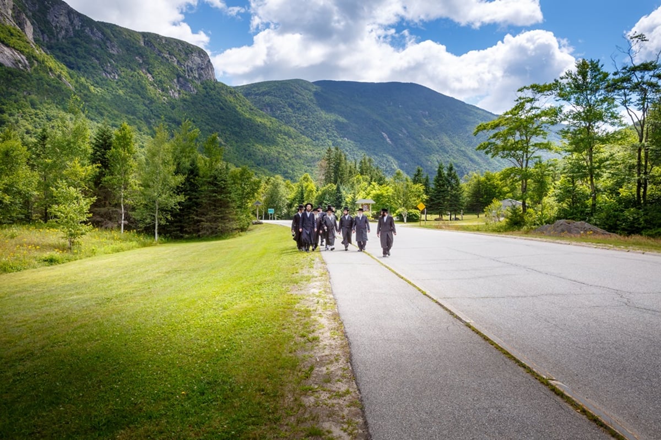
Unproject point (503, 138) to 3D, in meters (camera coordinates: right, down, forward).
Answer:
(17.08, -8.04, 30.53)

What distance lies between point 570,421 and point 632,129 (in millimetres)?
35295

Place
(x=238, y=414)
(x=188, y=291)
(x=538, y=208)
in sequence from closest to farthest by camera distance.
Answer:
(x=238, y=414) → (x=188, y=291) → (x=538, y=208)

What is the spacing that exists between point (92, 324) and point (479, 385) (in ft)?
23.5

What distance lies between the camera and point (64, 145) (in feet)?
102

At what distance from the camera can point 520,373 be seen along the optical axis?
3572 millimetres

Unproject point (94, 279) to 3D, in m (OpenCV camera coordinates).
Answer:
(-9.33, 2.34, 12.20)

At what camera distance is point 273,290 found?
26.5ft

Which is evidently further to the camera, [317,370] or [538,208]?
[538,208]

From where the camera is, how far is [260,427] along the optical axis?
9.14 ft

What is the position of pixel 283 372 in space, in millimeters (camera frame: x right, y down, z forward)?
(-568, 1865, 3766)

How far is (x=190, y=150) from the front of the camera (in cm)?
4125

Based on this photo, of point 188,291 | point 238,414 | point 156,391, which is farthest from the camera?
point 188,291

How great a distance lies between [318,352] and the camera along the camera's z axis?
14.5 feet

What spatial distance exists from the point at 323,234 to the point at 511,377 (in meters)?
14.4

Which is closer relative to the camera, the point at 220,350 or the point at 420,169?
the point at 220,350

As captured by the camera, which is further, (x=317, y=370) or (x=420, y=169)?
(x=420, y=169)

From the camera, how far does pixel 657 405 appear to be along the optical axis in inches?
115

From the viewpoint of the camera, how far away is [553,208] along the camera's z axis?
89.1 ft

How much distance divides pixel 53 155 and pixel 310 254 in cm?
3302

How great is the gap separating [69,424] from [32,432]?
0.33 m

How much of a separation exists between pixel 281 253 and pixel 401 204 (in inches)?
2085

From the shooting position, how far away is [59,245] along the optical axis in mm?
20969
